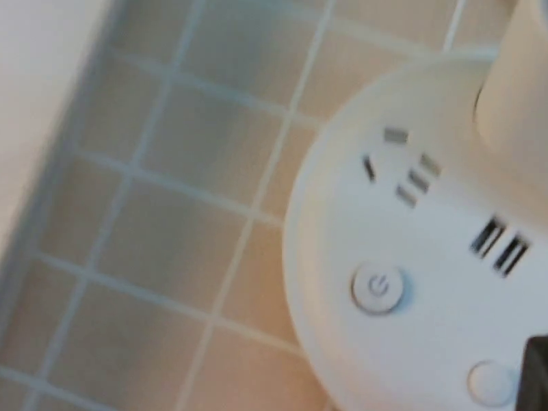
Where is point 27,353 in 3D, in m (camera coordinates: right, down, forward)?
(-0.083, 0.050, 0.218)

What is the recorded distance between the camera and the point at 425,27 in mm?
233

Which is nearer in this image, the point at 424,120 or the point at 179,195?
the point at 424,120

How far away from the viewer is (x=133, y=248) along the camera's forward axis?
8.82 inches

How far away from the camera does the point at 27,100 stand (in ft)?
0.643

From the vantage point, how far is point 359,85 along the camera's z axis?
23.0cm

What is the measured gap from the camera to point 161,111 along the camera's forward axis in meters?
0.236

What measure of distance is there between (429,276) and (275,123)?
0.086 m

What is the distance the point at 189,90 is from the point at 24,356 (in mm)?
109

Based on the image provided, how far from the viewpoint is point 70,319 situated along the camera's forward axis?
22.0 cm

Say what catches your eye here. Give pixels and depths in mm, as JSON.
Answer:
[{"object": "plain button", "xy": [490, 381], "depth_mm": 168}]

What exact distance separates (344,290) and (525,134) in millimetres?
66

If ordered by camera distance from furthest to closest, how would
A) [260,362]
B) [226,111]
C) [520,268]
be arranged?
[226,111] > [260,362] > [520,268]

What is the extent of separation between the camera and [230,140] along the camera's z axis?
0.230 metres

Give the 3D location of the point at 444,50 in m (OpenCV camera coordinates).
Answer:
(0.064, -0.058, 0.230)

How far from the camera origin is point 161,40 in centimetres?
24.2

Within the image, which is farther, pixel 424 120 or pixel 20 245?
pixel 20 245

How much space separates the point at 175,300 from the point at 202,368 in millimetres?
25
